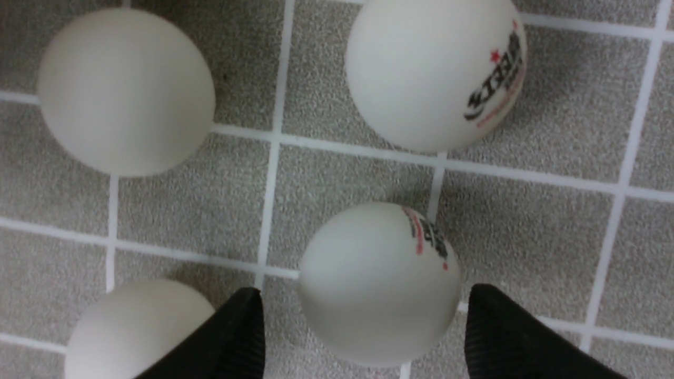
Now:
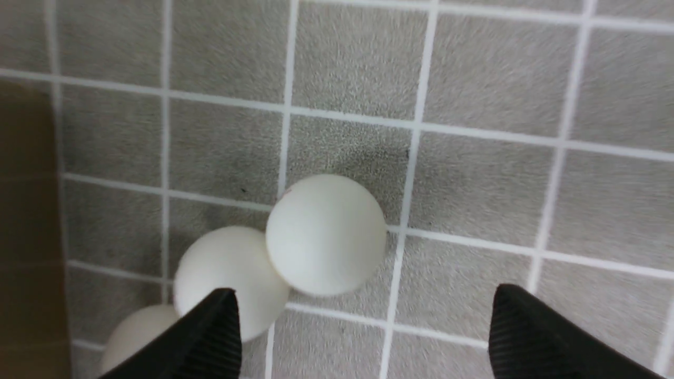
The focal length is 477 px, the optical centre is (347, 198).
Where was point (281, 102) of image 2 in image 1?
moved
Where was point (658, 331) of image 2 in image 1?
out of view
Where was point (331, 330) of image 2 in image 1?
out of view
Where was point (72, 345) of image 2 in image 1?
out of view
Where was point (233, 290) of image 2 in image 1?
on the gripper
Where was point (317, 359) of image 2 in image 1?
out of view
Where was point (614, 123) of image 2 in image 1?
out of view
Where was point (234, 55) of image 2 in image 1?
out of view
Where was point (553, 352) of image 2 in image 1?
on the gripper
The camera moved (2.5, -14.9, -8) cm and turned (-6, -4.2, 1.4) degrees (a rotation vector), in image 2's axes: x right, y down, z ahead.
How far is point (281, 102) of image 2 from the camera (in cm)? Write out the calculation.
In image 1: it moved, so can't triangulate
Estimated depth ≈ 17.5 cm
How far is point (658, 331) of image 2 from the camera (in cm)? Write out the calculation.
In image 1: out of view, so can't triangulate
Estimated depth ≈ 16.6 cm
